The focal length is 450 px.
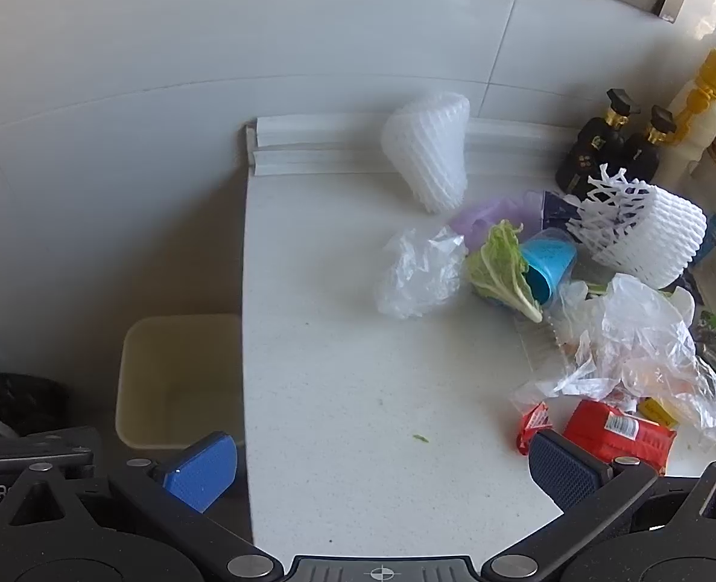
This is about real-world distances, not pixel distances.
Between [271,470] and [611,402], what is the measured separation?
0.913ft

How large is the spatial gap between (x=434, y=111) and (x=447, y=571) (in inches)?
17.20

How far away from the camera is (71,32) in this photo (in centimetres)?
31.8

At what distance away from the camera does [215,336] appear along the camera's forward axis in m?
0.715

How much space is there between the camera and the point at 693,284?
455 millimetres

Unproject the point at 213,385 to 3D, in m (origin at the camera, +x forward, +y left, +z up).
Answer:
(0.797, 0.271, -0.172)

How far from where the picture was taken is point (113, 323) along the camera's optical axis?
2.332 ft

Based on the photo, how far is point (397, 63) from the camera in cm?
41.9

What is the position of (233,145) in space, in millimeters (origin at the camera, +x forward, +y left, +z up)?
(475, 141, 165)

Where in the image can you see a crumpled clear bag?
[418, 275]

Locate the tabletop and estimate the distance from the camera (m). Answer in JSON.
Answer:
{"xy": [359, 368], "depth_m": 0.365}

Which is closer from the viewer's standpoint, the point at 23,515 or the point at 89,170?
the point at 23,515

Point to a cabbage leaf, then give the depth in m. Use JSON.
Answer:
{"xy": [500, 268], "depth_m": 0.367}

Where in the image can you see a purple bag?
[482, 220]

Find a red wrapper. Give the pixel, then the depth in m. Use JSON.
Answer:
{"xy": [617, 431], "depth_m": 0.301}

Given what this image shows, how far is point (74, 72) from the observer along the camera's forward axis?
355 millimetres

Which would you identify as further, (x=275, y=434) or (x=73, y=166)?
(x=73, y=166)

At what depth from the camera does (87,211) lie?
0.505m

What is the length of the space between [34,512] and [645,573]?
10.9cm

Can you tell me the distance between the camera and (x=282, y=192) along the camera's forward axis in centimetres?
47.3

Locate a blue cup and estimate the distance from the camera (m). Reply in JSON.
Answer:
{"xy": [548, 265], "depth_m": 0.356}

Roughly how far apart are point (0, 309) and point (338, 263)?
2.154ft

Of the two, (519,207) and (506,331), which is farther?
(519,207)
